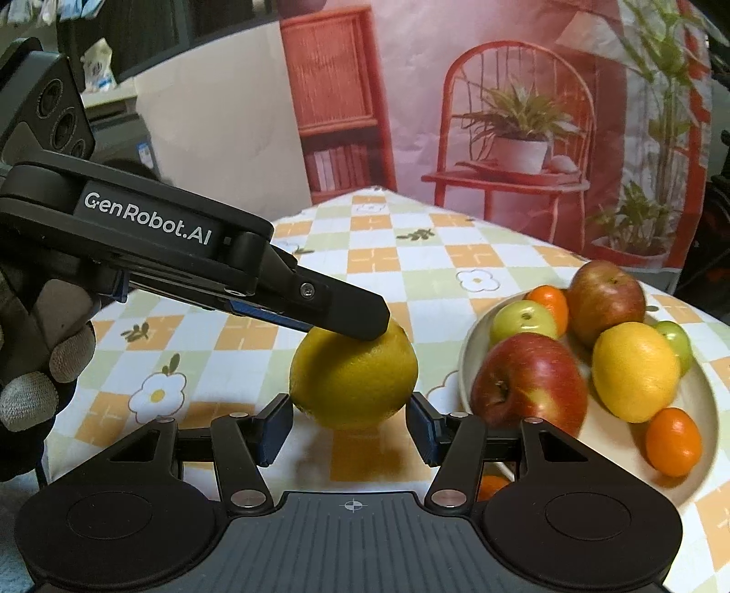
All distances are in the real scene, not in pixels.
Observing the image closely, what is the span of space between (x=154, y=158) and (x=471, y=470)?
139.4 centimetres

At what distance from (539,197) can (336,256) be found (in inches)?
25.84

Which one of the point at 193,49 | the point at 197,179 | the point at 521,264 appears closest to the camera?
the point at 521,264

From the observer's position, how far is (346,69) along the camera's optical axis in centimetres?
60.7

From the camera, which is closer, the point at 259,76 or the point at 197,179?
the point at 259,76

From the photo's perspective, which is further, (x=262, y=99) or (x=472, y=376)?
(x=262, y=99)

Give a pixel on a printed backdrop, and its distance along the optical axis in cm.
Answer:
[502, 114], 62.6 cm

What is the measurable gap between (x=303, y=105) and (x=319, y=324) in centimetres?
74.1

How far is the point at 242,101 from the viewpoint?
92.0 cm

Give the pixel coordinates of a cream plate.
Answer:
(466, 365)

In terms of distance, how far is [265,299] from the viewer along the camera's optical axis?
105 mm

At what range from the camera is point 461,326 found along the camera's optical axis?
261 millimetres

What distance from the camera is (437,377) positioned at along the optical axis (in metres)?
0.224

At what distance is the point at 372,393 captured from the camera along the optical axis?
128 millimetres

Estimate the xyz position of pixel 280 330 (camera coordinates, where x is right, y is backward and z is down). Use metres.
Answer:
(-0.059, -0.287, 0.010)

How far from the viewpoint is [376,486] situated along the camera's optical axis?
167 mm

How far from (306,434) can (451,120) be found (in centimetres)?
74.3

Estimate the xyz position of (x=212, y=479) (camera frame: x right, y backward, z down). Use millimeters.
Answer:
(-82, -178, 96)

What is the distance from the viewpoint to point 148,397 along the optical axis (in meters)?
0.237

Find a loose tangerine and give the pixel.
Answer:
(493, 486)
